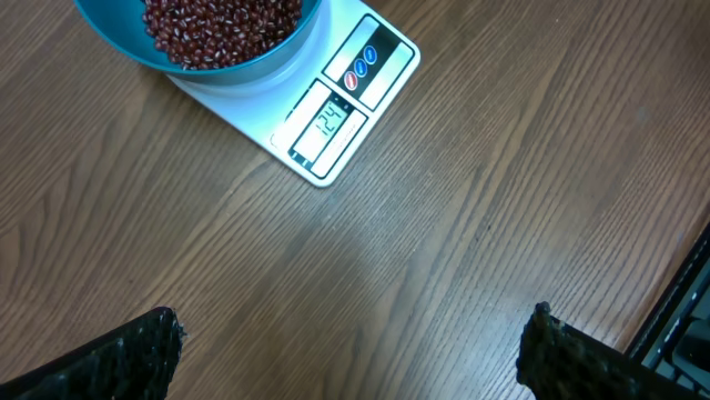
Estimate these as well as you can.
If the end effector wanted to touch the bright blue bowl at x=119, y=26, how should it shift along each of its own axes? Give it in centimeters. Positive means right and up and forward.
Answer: -16.1, 7.2, 19.9
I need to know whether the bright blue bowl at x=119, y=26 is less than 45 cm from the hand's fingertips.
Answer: yes
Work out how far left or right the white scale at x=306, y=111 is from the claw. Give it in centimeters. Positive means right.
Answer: -4.2
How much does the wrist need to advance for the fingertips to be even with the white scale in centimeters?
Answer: 23.2
